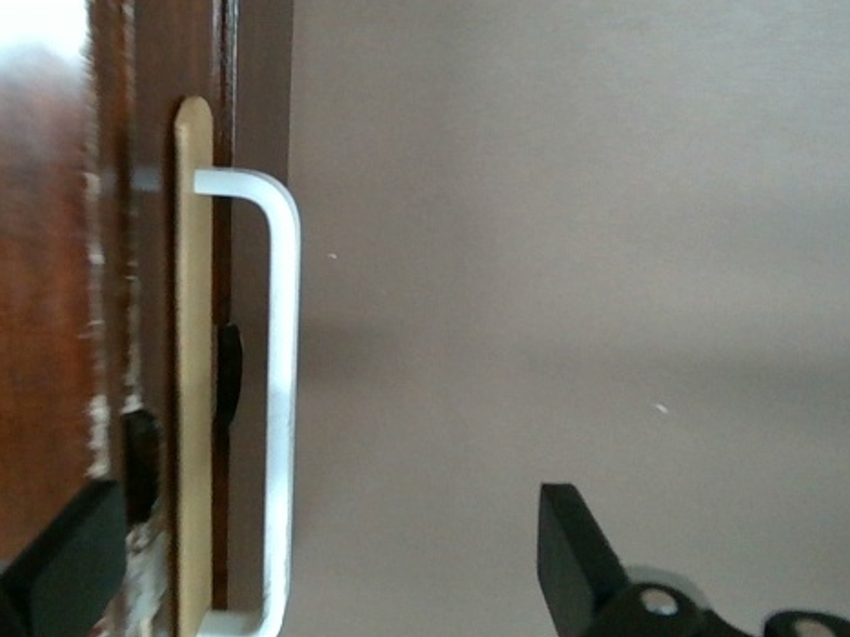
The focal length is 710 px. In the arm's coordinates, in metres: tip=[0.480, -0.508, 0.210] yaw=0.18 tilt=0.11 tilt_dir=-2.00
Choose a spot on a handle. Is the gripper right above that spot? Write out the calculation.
Handle: pixel (275, 410)
Where the gripper would land: (382, 296)
Offset right in the picture ≈ -0.025 m
Offset up in the picture ≈ 0.003 m
Picture right, in the arm's axes = (cos(yaw), sin(yaw)) = (cos(0.18), sin(0.18)) = (0.984, 0.179)
Picture up, in the arm's axes = (-sin(yaw), cos(yaw)) = (-0.179, 0.984)
Move = offset right × picture right + offset up × picture up = -0.025 × (0.984, 0.179) + 0.003 × (-0.179, 0.984) = (-0.025, -0.002) m
New position = tip + move = (0.480, -0.508) + (-0.025, -0.002) = (0.455, -0.510) m
Distance to move = √((-0.025)² + (-0.002)²) = 0.025 m
Lined up (within 0.02 m)? 0.025 ≥ 0.02, so no
